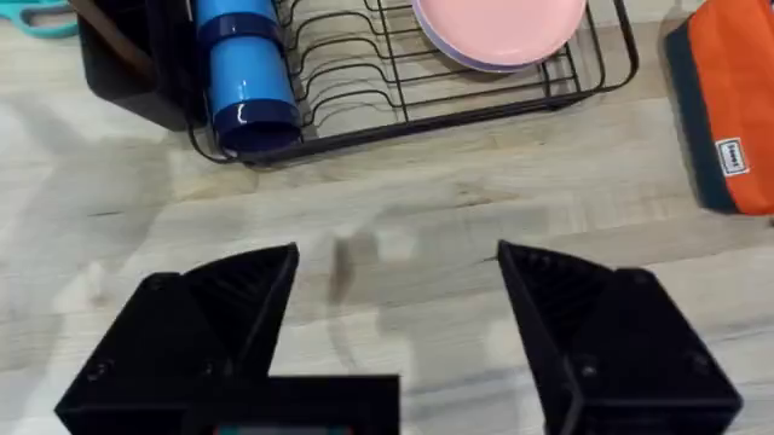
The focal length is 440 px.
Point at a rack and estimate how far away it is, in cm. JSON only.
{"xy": [460, 83], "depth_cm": 48.0}
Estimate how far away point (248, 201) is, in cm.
45.0
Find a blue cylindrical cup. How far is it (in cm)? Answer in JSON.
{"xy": [246, 67], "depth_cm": 37.6}
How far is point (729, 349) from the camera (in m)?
0.470
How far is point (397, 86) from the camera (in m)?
0.475
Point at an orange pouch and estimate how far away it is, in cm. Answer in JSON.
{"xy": [726, 103], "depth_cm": 44.3}
